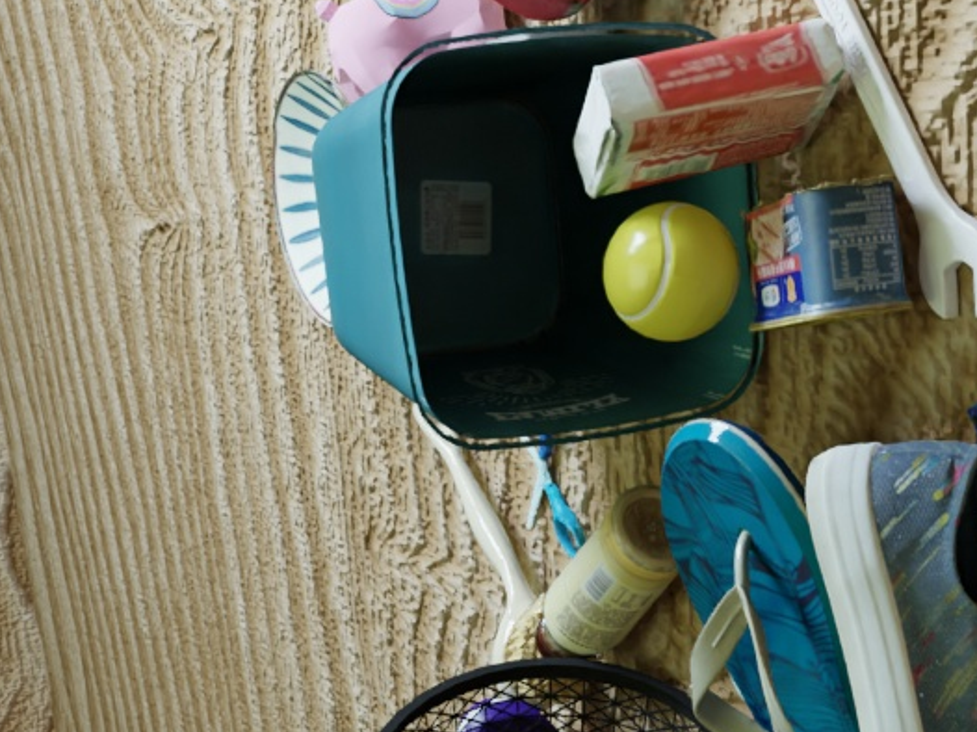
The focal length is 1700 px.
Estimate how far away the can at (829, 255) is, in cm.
77.7
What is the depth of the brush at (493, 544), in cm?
117.0
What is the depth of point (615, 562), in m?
0.999
